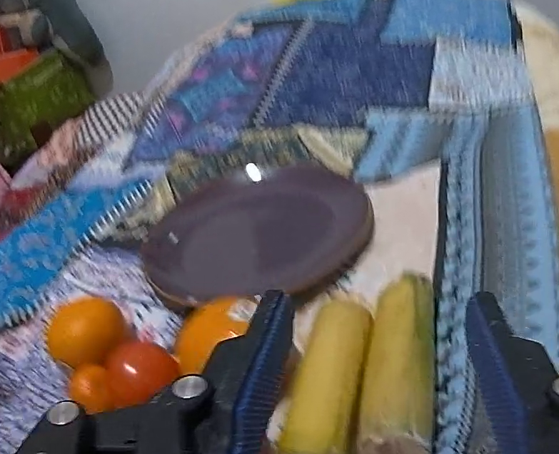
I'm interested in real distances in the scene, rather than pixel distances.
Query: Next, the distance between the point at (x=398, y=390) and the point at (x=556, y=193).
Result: 18.2 centimetres.
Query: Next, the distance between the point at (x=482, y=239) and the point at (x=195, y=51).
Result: 66.1 centimetres.
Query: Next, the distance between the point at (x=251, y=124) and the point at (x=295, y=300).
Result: 30.1 centimetres.
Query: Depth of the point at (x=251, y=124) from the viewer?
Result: 54.1 centimetres.
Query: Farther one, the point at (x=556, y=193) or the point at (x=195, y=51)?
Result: The point at (x=195, y=51).
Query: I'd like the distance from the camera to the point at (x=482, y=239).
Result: 27.1 centimetres.
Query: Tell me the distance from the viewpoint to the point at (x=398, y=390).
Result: 19.6 centimetres.
